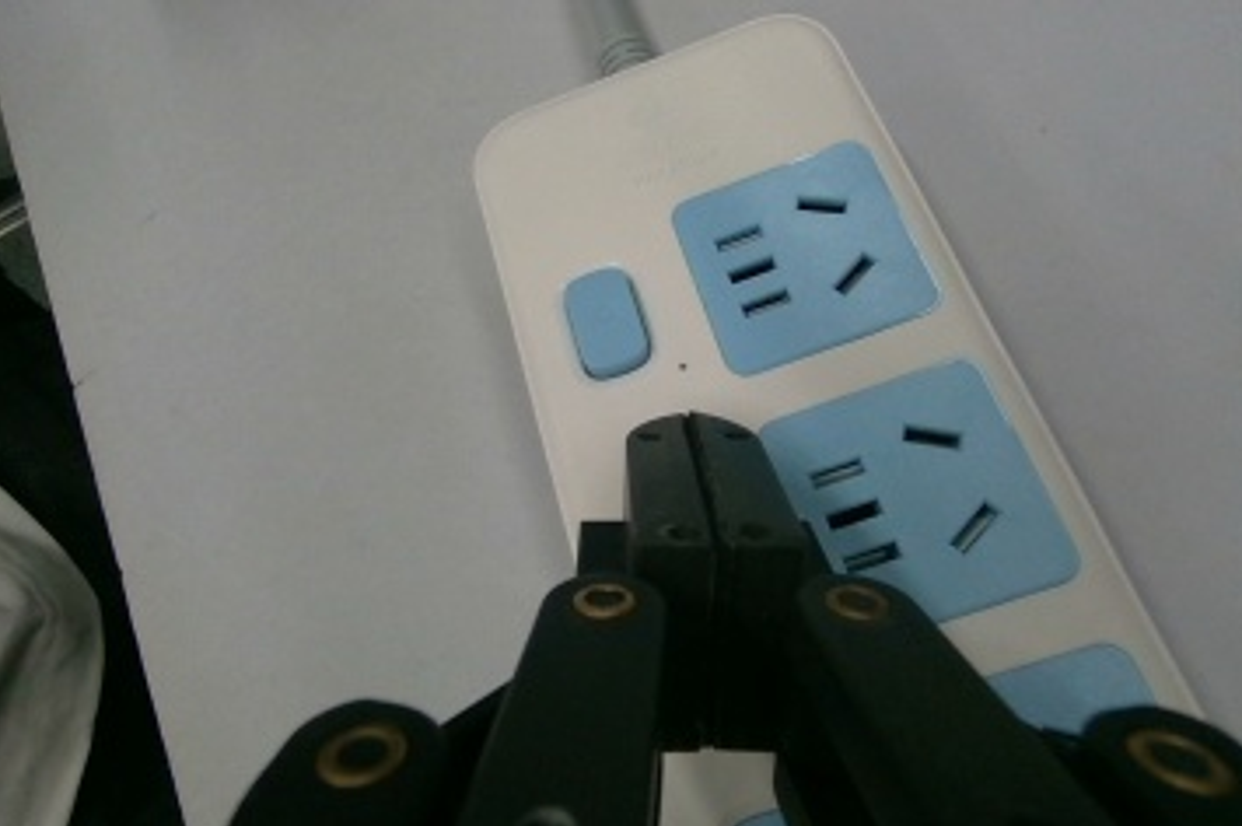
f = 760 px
width of the blue switch button at column 607, row 323? Answer in a sentence. The physical width of the blue switch button at column 607, row 323 comes out to 12 millimetres.
